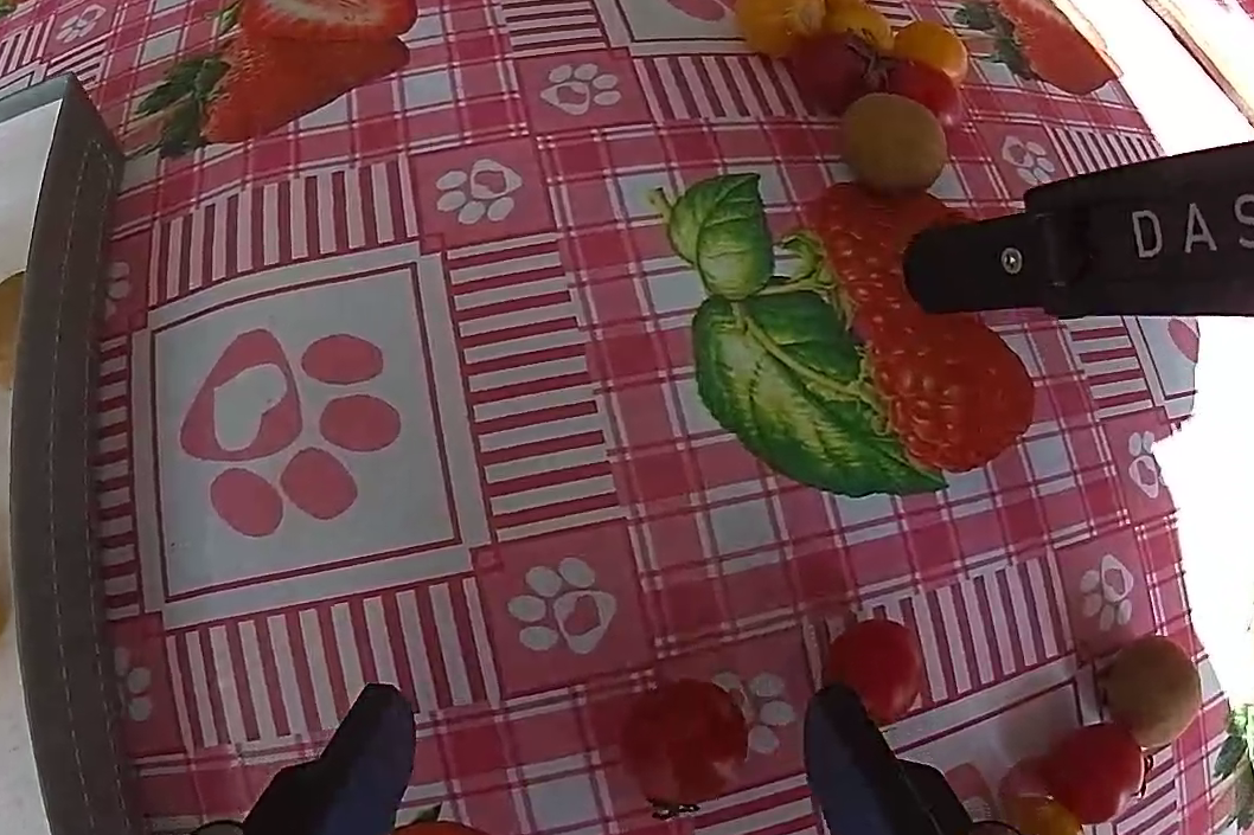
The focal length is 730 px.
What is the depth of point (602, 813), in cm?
12.7
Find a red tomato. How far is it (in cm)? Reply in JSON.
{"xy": [684, 743], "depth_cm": 12.2}
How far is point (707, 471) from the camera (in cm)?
14.1
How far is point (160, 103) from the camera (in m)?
0.15
